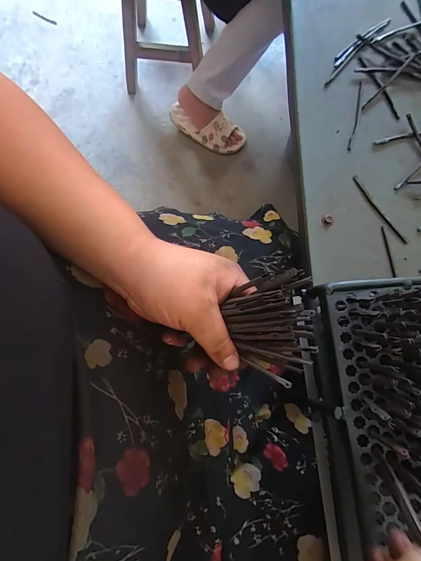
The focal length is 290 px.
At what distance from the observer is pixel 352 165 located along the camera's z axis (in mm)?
353

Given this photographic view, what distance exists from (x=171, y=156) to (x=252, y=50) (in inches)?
13.64

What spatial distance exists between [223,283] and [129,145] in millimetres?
865

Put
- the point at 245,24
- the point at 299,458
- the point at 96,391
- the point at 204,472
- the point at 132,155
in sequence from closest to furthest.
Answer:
the point at 96,391
the point at 204,472
the point at 299,458
the point at 245,24
the point at 132,155

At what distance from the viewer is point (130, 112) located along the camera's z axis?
931mm

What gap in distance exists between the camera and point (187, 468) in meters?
0.274

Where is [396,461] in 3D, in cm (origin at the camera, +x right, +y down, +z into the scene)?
(12.9, 12.5, 20.2)

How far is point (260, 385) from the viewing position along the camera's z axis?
37.1cm

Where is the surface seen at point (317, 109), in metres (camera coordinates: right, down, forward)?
(0.134, -0.214, 0.364)

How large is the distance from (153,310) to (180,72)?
1.005 meters

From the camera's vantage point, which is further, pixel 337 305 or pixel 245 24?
pixel 245 24

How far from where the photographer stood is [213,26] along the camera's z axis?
39.42 inches

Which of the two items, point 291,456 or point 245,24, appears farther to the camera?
point 245,24

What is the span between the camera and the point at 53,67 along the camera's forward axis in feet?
3.184

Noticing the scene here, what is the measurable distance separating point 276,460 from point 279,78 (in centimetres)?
104.9

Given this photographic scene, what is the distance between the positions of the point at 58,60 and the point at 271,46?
70.5 cm

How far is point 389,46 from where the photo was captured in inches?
14.92

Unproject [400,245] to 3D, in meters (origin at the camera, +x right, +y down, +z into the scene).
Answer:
(0.216, -0.040, 0.332)

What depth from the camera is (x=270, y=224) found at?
423mm

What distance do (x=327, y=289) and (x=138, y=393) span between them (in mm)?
172

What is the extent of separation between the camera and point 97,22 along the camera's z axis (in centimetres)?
102.1

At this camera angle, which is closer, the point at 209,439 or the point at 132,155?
the point at 209,439

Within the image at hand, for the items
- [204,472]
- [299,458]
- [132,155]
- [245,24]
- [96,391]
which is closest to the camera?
[96,391]
